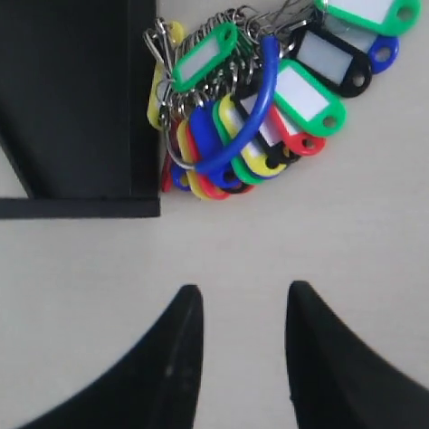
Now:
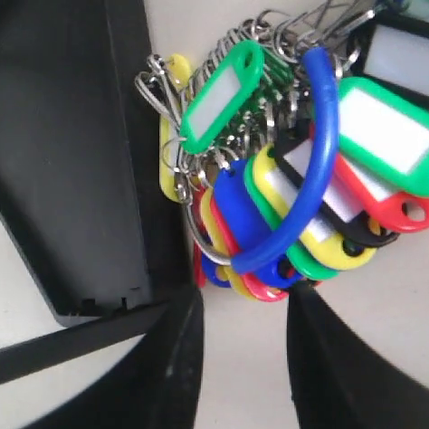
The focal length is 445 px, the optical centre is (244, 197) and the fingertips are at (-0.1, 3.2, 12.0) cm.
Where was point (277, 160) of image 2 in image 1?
[235, 102]
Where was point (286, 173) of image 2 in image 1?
[239, 111]
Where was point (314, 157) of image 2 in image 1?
[257, 102]
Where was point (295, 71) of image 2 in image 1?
[256, 49]
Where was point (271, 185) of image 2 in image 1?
[228, 117]
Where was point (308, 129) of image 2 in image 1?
[257, 87]
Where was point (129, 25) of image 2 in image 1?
out of view
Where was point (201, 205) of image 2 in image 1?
[178, 130]
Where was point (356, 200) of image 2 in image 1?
[278, 133]
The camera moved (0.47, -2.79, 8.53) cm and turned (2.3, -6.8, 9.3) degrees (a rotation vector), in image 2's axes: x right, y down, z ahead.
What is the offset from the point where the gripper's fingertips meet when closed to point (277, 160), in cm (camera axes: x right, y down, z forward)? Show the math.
In image 1: (235, 102)
Lens distortion: small
Corrected for the turn = (235, 102) rotated by (-2.3, 6.8, -9.3) degrees = (274, 119)
Parallax in y = 119 - 160 = -41 px
Pixels from centre = 119 - 197 = -78 px
Depth = (focal length * move down - pixels from centre * move ahead) / parallax = (445 * (-2.79) - (-78) * 8.53) / (-41) = (-1241.55 - (-665.34)) / (-41) = -576.21 / (-41) = 14.1 cm
Right of the camera = (x - centre x) * depth / focal length = (277 - 244) * 14.1 / 445 = 1.0 cm
Down from the camera = (y - centre y) * depth / focal length = (160 - 197) * 14.1 / 445 = -1.2 cm
Offset = (right, down, depth) - fingertips = (1.0, -1.2, 14.1) - (-0.1, 3.2, 12.0) = (1.1, -4.4, 2.1) cm
Between the fingers? no
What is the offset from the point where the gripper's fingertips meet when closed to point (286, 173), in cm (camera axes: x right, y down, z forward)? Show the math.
In image 1: (239, 111)
Lens distortion: small
Corrected for the turn = (239, 111) rotated by (-2.3, 6.8, -9.3) degrees = (279, 127)
Parallax in y = 127 - 173 = -46 px
Pixels from centre = 127 - 197 = -70 px
Depth = (focal length * move down - pixels from centre * move ahead) / parallax = (445 * (-2.79) - (-70) * 8.53) / (-46) = (-1241.55 - (-597.1)) / (-46) = -644.45 / (-46) = 14.0 cm
Right of the camera = (x - centre x) * depth / focal length = (286 - 244) * 14.0 / 445 = 1.3 cm
Down from the camera = (y - centre y) * depth / focal length = (173 - 197) * 14.0 / 445 = -0.8 cm
Offset = (right, down, depth) - fingertips = (1.3, -0.8, 14.0) - (-0.1, 3.2, 12.0) = (1.4, -4.0, 2.0) cm
Between the fingers? no
